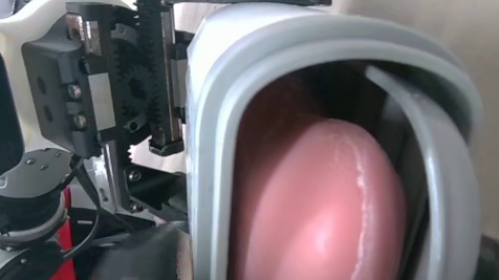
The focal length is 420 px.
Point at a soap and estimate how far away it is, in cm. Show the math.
Pixel: (317, 243)
Endpoints: (235, 240), (399, 260)
Apparent span = √((399 − 235)² + (260 − 240)²) = 165 px
Real span ≈ 2.6 cm
Distance = focal length × real span / apparent span = 420 × 2.6 / 165 = 6.6 cm
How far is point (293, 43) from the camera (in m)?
0.064
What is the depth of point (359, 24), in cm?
6.5
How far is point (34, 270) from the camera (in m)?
0.338
